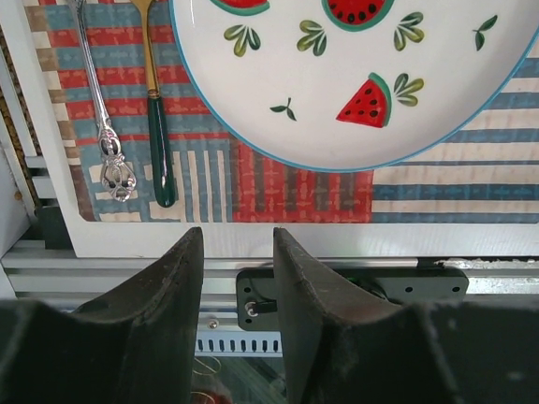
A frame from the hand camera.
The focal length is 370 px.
If the dark green handle located at [163, 180] were pushed directly away from the centre of the photo, which way would it move in the image, right or left?
1) left
2) right
1
Pick true or false: in the wrist camera view, the gripper is to the left of the dark green handle located at [163, 180].
1) false
2) true
1
